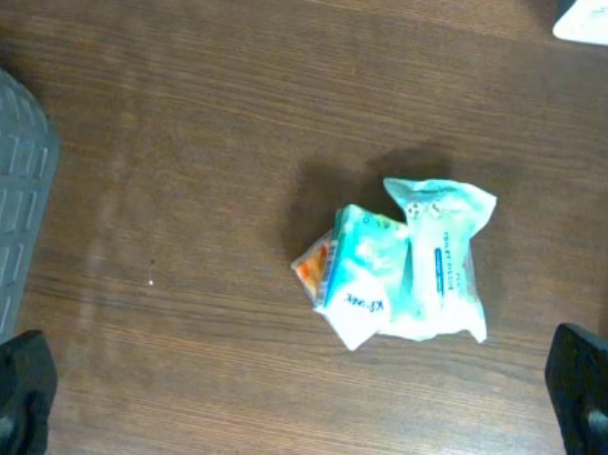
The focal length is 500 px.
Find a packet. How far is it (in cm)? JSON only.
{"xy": [448, 208], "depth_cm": 35.1}
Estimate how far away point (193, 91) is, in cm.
39.6
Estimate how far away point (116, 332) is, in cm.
38.0
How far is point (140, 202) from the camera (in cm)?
38.8
